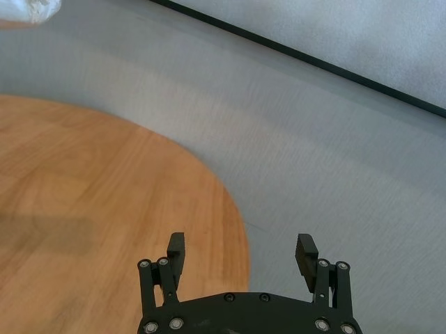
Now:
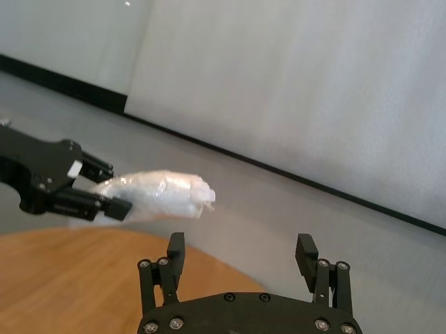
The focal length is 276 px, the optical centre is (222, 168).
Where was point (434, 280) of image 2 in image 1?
[346, 131]
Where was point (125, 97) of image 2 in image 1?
out of view
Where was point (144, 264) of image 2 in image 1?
on the gripper
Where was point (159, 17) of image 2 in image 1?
out of view
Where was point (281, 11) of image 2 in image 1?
out of view
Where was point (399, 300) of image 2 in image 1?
[313, 152]
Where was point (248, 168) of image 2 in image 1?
[165, 14]
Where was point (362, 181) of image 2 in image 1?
[290, 26]
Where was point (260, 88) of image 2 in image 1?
out of view
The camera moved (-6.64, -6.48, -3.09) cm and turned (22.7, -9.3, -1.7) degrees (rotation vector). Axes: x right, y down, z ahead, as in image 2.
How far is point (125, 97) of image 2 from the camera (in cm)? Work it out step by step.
Same point in image 1: out of view, so can't triangulate
Depth ≈ 72.2 cm
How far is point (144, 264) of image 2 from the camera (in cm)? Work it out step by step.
Same point in image 1: it moves with the camera, so can't triangulate
Depth ≈ 14.2 cm
